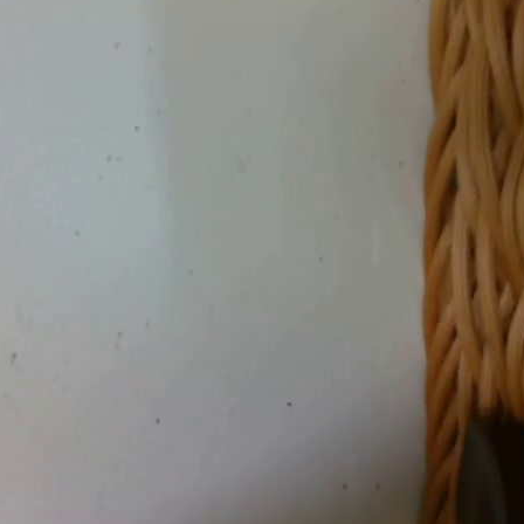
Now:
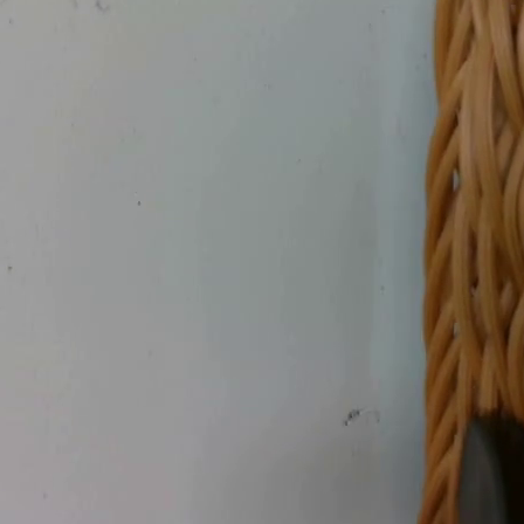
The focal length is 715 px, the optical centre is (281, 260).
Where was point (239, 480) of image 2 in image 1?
out of view
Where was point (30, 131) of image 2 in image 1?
out of view
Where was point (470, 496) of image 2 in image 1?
on the gripper
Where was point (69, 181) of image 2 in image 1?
out of view
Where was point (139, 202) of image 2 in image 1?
out of view
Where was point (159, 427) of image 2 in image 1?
out of view
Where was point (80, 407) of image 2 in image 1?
out of view
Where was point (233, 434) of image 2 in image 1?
out of view
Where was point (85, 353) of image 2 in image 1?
out of view
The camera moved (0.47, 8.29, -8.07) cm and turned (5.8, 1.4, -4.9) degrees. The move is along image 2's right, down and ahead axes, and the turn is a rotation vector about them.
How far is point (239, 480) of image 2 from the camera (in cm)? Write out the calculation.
Match in image 1: out of view, so can't triangulate
Depth ≈ 22.1 cm
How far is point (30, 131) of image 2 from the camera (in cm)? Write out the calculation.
Match in image 1: out of view, so can't triangulate
Depth ≈ 17.1 cm
